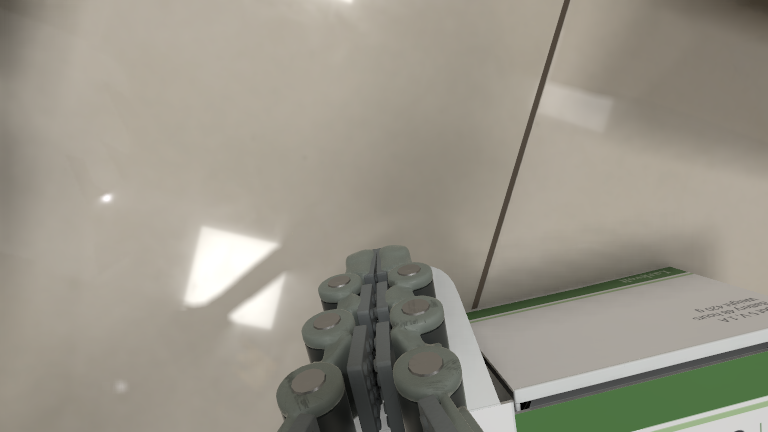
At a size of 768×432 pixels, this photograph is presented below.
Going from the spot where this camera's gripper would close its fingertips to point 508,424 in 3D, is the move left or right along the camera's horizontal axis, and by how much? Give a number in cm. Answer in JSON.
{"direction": "right", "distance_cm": 5.2}

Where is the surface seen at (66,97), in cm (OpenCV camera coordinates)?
(-16.4, -6.1, 20.6)

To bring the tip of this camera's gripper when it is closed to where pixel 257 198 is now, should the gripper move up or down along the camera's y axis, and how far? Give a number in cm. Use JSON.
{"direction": "up", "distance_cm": 3.8}

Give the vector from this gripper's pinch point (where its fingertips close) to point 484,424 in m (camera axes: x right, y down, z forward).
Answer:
(0.042, 0.057, 0.016)

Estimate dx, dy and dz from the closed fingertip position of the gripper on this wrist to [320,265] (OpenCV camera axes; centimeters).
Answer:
(-3.6, 0.1, 8.8)

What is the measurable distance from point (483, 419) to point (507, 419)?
10mm

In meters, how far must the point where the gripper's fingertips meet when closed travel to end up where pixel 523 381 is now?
0.077

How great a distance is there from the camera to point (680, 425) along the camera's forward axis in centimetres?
17.6

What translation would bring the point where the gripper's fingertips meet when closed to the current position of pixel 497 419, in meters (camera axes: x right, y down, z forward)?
(0.047, 0.055, 0.016)

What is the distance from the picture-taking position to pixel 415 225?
24.0 centimetres

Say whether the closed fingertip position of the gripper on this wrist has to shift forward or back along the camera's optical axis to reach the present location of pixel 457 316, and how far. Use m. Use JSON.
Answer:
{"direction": "forward", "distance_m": 0.034}

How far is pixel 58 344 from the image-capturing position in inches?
8.70

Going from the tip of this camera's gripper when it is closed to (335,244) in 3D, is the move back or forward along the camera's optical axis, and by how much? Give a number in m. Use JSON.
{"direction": "forward", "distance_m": 0.088}

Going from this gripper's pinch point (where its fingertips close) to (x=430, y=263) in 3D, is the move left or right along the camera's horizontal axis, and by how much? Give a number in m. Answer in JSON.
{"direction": "right", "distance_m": 0.029}

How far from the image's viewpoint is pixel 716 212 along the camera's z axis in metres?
0.267

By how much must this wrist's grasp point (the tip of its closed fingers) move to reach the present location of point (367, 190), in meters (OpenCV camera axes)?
(-0.009, -0.043, 0.086)

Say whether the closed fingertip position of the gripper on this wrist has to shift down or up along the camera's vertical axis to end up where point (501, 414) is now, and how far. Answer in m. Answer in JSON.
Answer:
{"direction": "down", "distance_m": 0.053}

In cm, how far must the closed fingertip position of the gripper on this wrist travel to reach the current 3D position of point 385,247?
1.8
